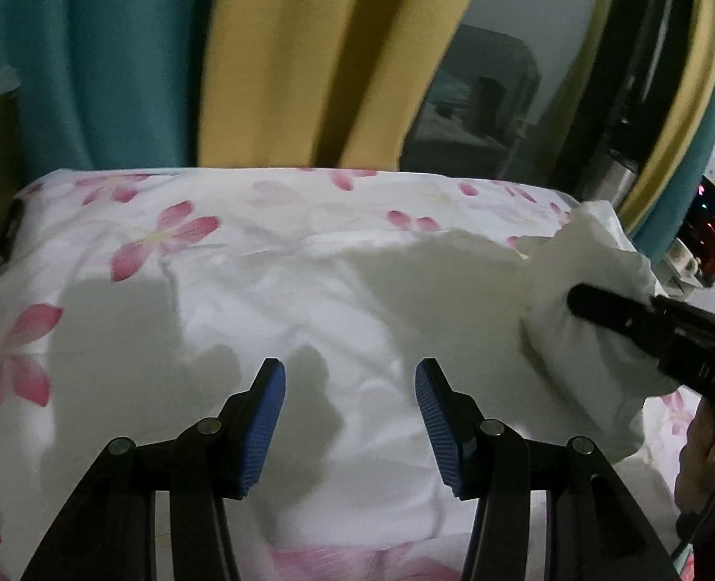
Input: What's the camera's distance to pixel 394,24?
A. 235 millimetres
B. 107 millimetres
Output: A
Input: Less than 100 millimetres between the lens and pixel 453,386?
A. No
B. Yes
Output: A
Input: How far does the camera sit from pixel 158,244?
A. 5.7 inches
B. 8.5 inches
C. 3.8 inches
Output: B
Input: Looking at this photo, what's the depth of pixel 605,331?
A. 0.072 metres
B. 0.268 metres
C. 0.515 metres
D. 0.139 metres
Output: D
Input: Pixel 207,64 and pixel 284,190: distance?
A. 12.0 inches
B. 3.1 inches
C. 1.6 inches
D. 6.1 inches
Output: D
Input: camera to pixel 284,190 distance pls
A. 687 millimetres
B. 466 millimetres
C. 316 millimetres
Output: C
